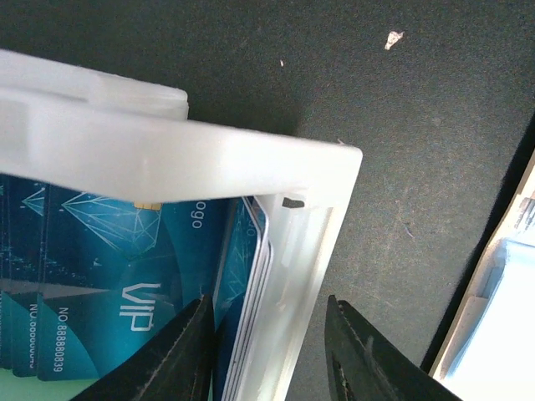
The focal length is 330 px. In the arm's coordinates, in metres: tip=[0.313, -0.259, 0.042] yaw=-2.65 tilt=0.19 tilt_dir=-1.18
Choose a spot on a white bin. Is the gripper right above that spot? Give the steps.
White bin: at (209, 150)
Spot straight below the gripper: (270, 316)
Offset right in the image ≈ -0.011 m
Offset up in the image ≈ 0.050 m
Image right, in the arm's axes = (cos(yaw), sin(yaw)) = (cos(-2.65), sin(-2.65)) = (-0.882, -0.472)
Image up, in the arm's axes = (-sin(yaw), cos(yaw)) = (0.472, -0.882)
Move = offset right × image right + offset up × image up = -0.011 × (-0.882, -0.472) + 0.050 × (0.472, -0.882) = (0.033, -0.039) m
New position = tip + move = (0.313, -0.259) + (0.033, -0.039) = (0.346, -0.298) m
Length of the move = √(0.033² + (-0.039)²) = 0.051 m
Lined up (within 0.02 m)? 0.051 ≥ 0.02, so no
